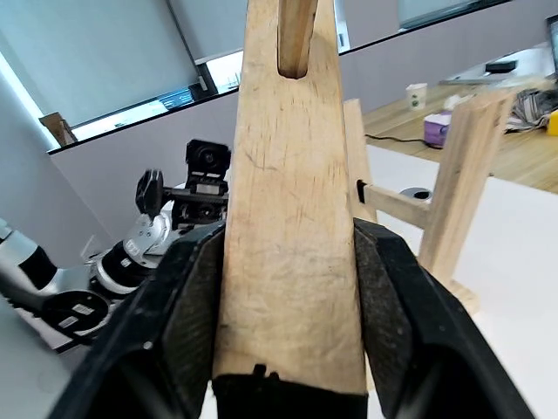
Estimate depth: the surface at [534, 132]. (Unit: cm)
Approximately 63.5 centimeters.
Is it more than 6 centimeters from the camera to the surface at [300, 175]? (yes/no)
Yes.
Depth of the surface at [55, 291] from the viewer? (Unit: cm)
Approximately 32.7 centimeters.
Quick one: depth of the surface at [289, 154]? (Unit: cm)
Approximately 9.2 centimeters.
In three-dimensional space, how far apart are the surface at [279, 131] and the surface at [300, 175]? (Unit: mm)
Approximately 19 millimeters.
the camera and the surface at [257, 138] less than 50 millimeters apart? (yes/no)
No.
